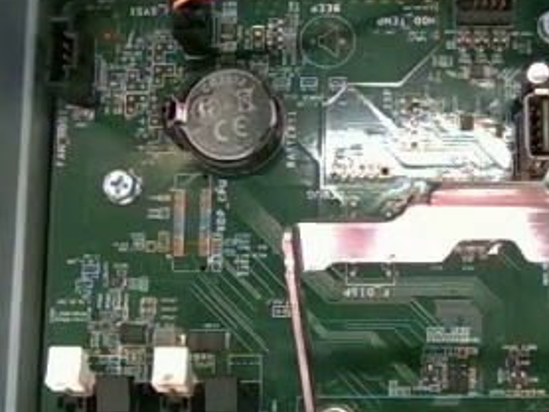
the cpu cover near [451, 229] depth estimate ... 4.5 inches
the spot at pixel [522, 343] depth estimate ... 6.2 inches
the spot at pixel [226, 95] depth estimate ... 6.8 inches
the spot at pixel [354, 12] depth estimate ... 7.1 inches
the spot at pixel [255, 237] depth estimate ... 6.8 inches
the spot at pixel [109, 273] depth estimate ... 6.9 inches
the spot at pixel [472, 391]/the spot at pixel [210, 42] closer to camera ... The spot at pixel [472, 391]
